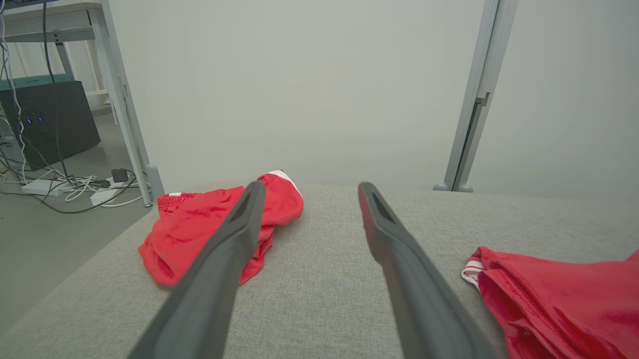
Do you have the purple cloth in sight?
No

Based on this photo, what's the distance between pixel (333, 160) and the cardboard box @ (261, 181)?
Not in this picture

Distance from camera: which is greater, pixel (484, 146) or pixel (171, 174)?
Pixel (171, 174)

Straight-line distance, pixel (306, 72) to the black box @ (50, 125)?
68.8 inches

